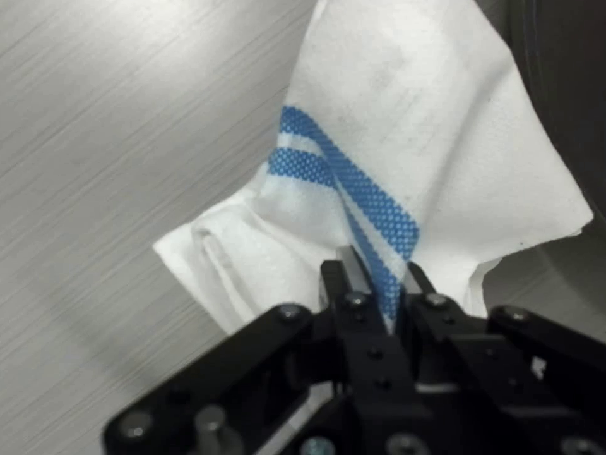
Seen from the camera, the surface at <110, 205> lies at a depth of 9.8 inches.
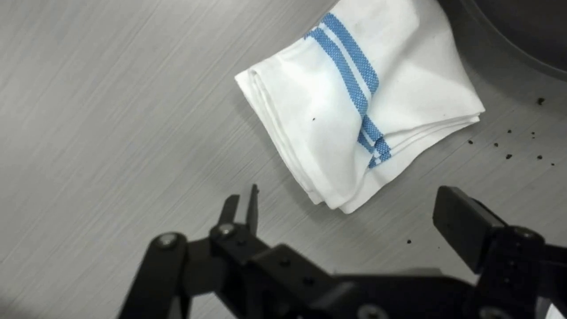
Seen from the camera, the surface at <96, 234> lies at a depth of 13.7 inches.
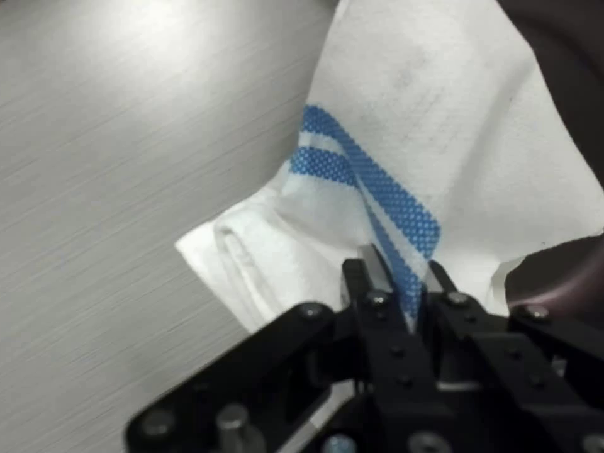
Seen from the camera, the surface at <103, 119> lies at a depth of 13.8 inches.
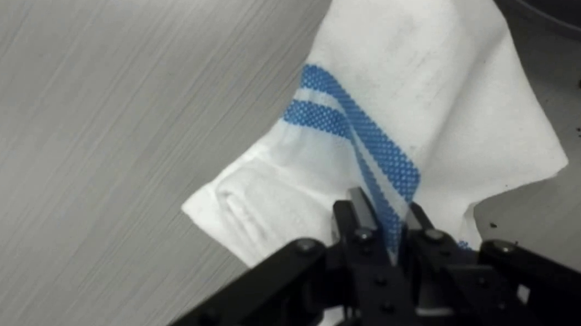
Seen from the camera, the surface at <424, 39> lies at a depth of 5.5 inches.
